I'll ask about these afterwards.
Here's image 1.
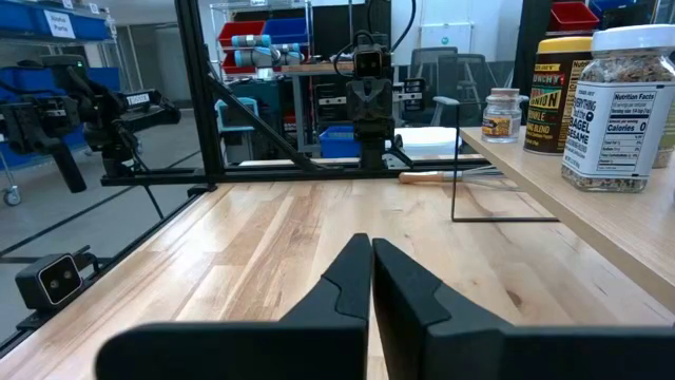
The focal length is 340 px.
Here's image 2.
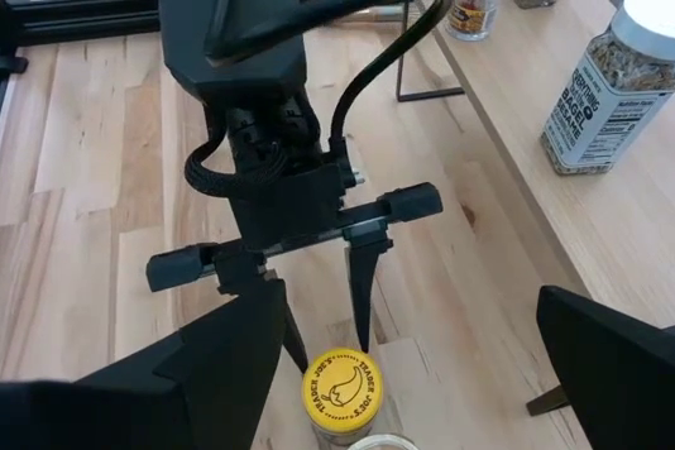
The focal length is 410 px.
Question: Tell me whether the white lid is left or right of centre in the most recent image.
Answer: right

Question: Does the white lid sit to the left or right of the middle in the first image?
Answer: right

